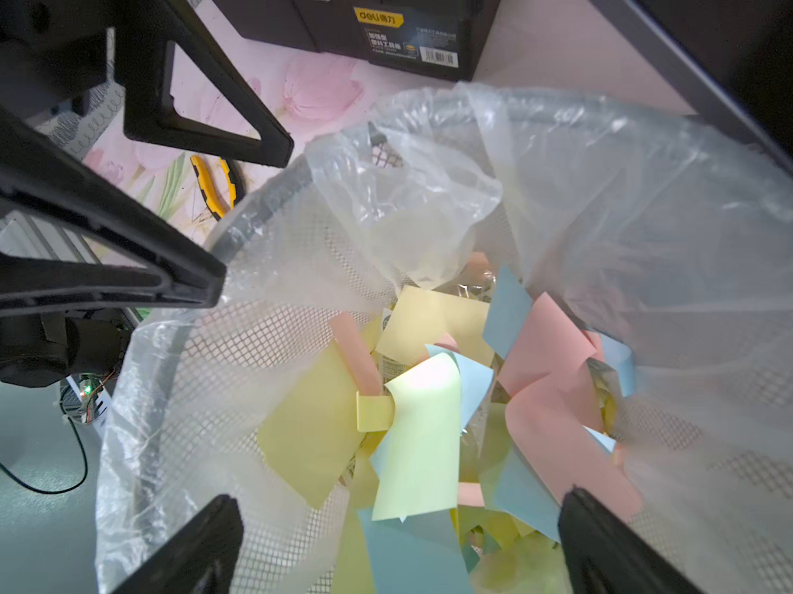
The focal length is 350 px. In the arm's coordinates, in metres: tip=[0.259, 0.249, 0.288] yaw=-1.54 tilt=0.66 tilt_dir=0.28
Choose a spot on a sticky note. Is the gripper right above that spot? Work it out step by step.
Sticky note: at (417, 559)
Spot straight below the gripper: (427, 451)
Offset right in the picture ≈ -0.006 m
Offset up in the picture ≈ -0.046 m
Picture right, in the arm's axes = (cos(yaw), sin(yaw)) = (cos(-1.54), sin(-1.54)) = (0.031, -1.000)
Picture up, in the arm's axes = (-sin(yaw), cos(yaw)) = (1.000, 0.031)
Move = offset right × picture right + offset up × picture up = -0.006 × (0.031, -1.000) + (-0.046) × (1.000, 0.031) = (-0.046, 0.005) m
Target = tip + move = (0.259, 0.249) + (-0.046, 0.005) = (0.213, 0.254) m
Length of the move = √((-0.046)² + 0.005²) = 0.046 m
Lined up (within 0.02 m)? 0.046 ≥ 0.02, so no
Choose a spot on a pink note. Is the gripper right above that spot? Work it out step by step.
Pink note: at (567, 458)
Spot straight below the gripper: (427, 451)
Offset right in the picture ≈ 0.072 m
Offset up in the picture ≈ -0.008 m
Picture right, in the arm's axes = (cos(yaw), sin(yaw)) = (cos(-1.54), sin(-1.54)) = (0.031, -1.000)
Picture up, in the arm's axes = (-sin(yaw), cos(yaw)) = (1.000, 0.031)
Move = offset right × picture right + offset up × picture up = 0.072 × (0.031, -1.000) + (-0.008) × (1.000, 0.031) = (-0.006, -0.072) m
Target = tip + move = (0.259, 0.249) + (-0.006, -0.072) = (0.253, 0.177) m
Length of the move = √((-0.006)² + (-0.072)²) = 0.072 m
Lined up (within 0.02 m)? 0.072 ≥ 0.02, so no
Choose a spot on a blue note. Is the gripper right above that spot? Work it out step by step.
Blue note: at (511, 305)
Spot straight below the gripper: (427, 451)
Offset right in the picture ≈ 0.047 m
Offset up in the picture ≈ 0.073 m
Picture right, in the arm's axes = (cos(yaw), sin(yaw)) = (cos(-1.54), sin(-1.54)) = (0.031, -1.000)
Picture up, in the arm's axes = (-sin(yaw), cos(yaw)) = (1.000, 0.031)
Move = offset right × picture right + offset up × picture up = 0.047 × (0.031, -1.000) + 0.073 × (1.000, 0.031) = (0.074, -0.045) m
Target = tip + move = (0.259, 0.249) + (0.074, -0.045) = (0.333, 0.204) m
Length of the move = √(0.074² + (-0.045)²) = 0.087 m
Lined up (within 0.02 m)? 0.087 ≥ 0.02, so no
